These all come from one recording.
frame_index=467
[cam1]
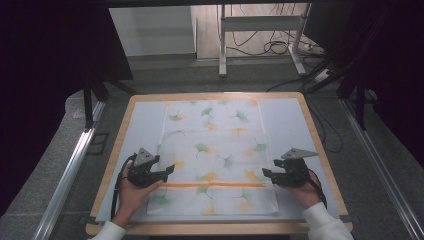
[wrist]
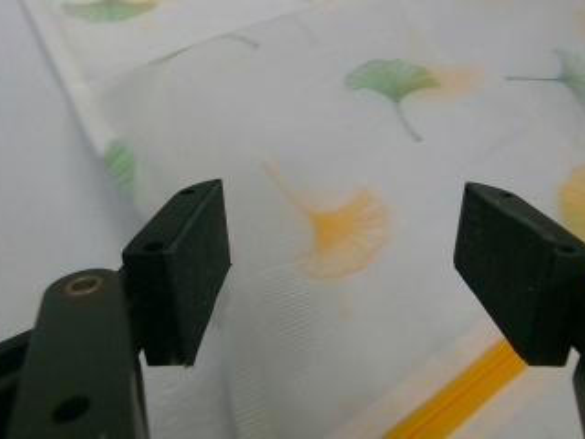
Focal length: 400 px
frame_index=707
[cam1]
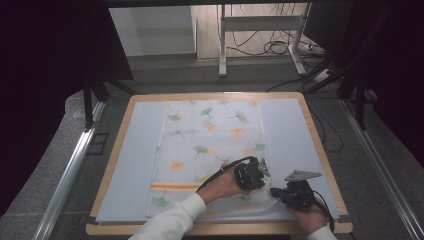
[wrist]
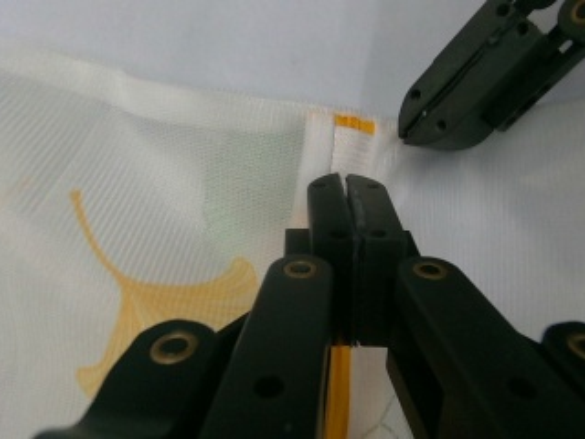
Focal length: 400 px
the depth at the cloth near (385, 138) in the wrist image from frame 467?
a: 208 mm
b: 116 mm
a: 208 mm
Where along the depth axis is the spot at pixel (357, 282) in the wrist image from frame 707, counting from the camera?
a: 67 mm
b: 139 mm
a: 67 mm
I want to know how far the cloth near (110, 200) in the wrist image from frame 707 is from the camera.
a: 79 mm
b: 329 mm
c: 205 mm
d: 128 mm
d: 128 mm
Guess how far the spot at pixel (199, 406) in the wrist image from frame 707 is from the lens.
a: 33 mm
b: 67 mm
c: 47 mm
c: 47 mm
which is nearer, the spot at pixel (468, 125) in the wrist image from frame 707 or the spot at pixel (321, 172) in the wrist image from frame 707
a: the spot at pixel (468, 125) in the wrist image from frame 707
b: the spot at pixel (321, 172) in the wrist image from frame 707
a: the spot at pixel (468, 125) in the wrist image from frame 707
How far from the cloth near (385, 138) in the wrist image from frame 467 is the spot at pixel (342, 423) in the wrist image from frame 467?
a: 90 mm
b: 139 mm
b: 139 mm
